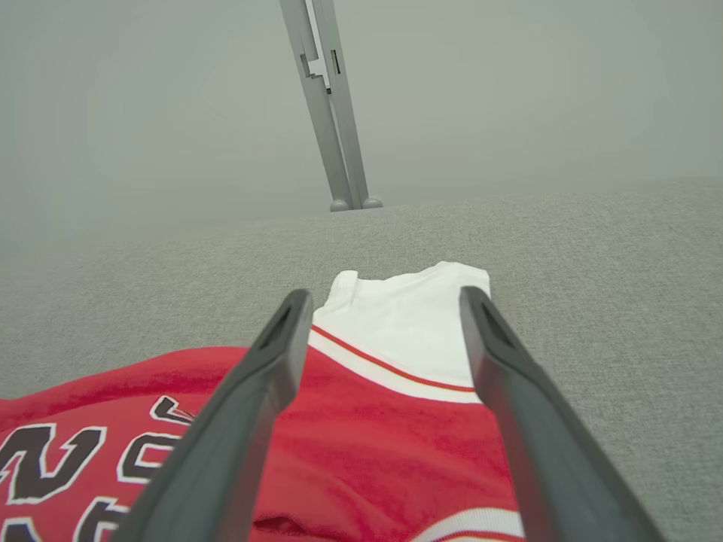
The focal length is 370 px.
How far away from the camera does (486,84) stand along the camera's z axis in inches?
22.76

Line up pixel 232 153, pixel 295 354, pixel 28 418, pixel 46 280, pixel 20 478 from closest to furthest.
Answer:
pixel 295 354 → pixel 20 478 → pixel 28 418 → pixel 46 280 → pixel 232 153

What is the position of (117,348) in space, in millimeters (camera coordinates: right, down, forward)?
(-197, 63, 302)

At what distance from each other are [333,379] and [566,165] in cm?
61.1

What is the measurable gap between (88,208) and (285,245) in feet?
2.372

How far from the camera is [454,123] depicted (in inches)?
24.51

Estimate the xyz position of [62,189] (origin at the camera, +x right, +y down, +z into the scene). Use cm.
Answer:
(-66.4, -18.2, 82.6)

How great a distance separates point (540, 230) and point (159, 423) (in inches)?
12.65

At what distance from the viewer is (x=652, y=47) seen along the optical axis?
20.27 inches

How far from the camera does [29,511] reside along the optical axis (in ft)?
0.514

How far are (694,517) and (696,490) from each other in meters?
0.013

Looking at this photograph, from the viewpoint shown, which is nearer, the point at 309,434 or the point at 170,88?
the point at 309,434

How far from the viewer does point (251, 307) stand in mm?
310

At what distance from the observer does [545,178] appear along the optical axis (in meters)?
0.658

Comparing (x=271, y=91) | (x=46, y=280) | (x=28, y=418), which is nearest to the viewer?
(x=28, y=418)

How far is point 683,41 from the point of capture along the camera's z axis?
50.4 cm

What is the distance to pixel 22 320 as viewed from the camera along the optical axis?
1.206 ft

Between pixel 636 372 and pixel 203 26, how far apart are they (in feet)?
2.377

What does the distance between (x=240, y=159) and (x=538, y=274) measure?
621mm

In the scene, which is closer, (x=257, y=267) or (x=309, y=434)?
(x=309, y=434)

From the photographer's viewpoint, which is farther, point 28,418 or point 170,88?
point 170,88

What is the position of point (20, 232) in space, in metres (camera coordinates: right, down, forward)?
(-0.850, -0.095, 0.923)

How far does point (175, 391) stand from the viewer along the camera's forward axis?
0.228 metres
